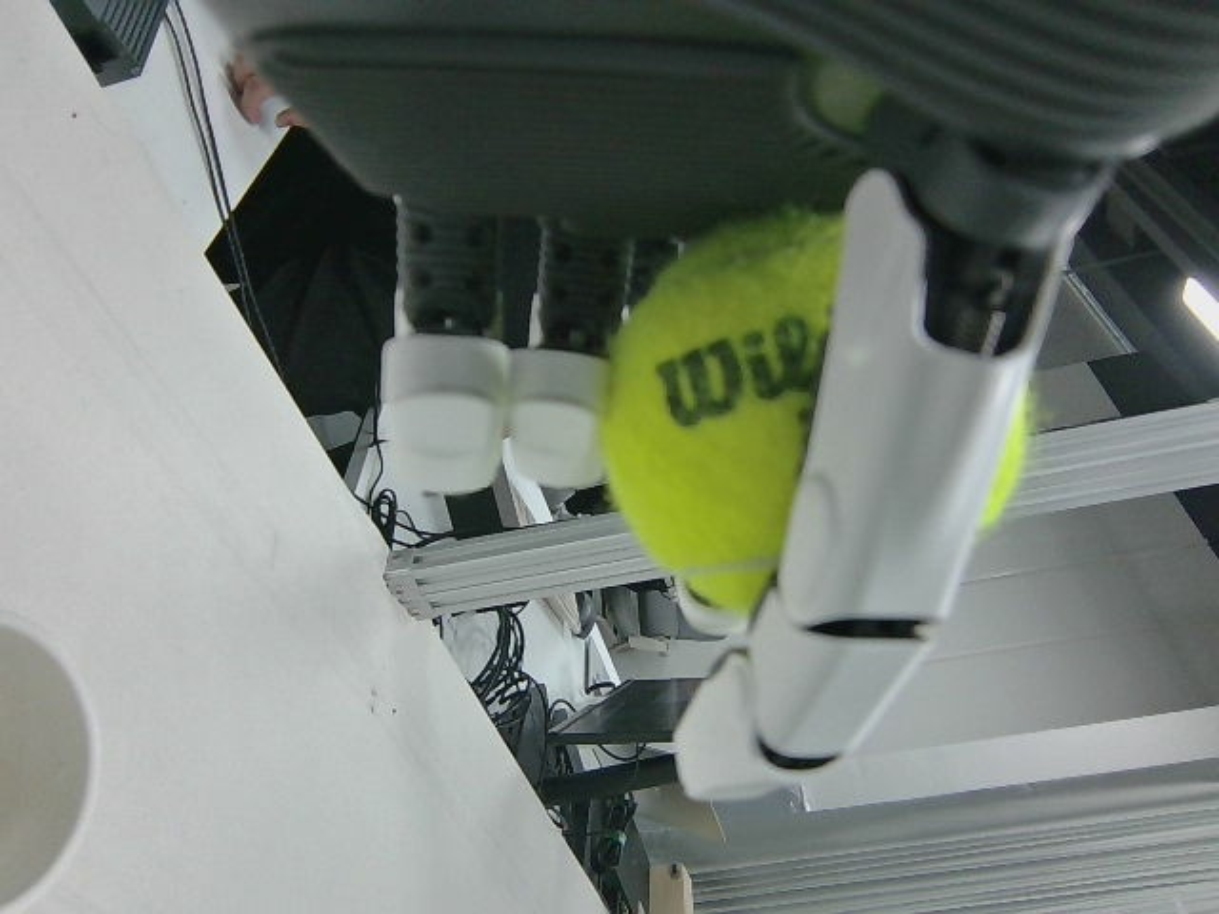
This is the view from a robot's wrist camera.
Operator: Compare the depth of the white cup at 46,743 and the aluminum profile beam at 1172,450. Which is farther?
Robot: aluminum profile beam
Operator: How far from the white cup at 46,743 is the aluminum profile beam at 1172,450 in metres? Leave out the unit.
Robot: 0.714
